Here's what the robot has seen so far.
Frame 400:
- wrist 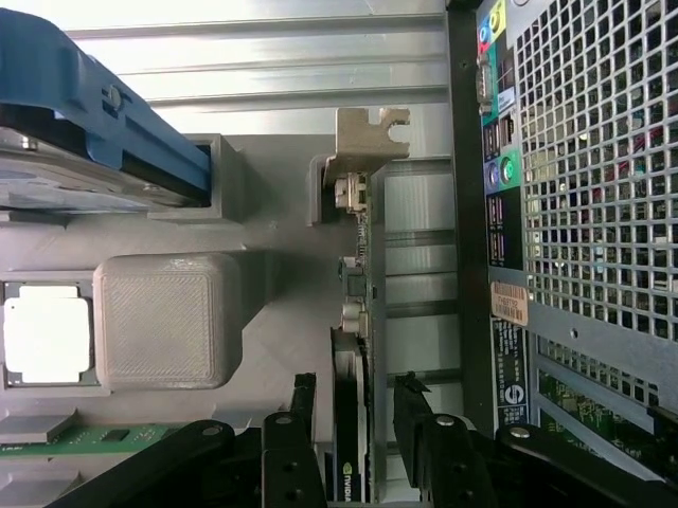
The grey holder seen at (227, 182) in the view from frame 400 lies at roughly 0.195 meters from the camera.
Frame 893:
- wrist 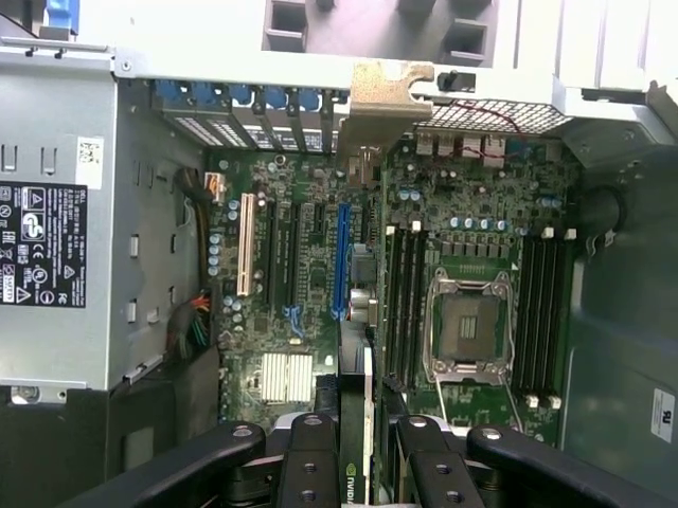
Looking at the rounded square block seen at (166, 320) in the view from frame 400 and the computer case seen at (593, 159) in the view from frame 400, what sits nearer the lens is the rounded square block.
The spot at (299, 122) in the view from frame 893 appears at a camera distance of 0.266 meters.
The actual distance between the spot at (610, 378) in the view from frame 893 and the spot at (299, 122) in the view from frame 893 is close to 0.297 meters.
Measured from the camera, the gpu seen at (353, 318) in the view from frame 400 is 0.157 meters away.
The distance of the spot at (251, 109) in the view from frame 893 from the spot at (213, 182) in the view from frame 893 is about 0.102 meters.
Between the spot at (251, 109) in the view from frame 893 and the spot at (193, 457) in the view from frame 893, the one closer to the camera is the spot at (193, 457) in the view from frame 893.
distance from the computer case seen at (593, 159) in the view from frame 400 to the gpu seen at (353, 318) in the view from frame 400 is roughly 0.097 meters
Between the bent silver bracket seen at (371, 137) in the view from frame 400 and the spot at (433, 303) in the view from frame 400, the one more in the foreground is the bent silver bracket seen at (371, 137) in the view from frame 400.
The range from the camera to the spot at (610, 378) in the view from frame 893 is 0.314 meters.
